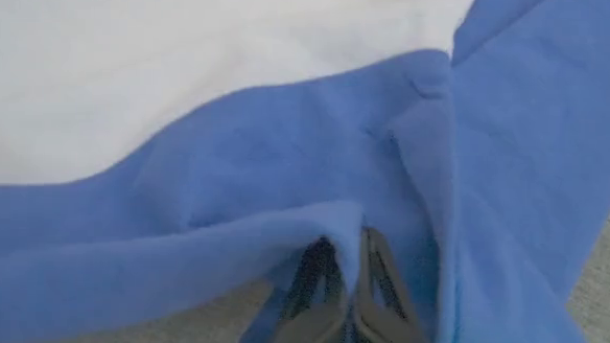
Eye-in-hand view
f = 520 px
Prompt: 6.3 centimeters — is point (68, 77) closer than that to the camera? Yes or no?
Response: no

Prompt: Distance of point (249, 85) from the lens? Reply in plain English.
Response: As far as I can tell, point (249, 85) is 13.0 centimeters from the camera.

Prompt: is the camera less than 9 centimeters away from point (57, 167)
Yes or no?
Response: no

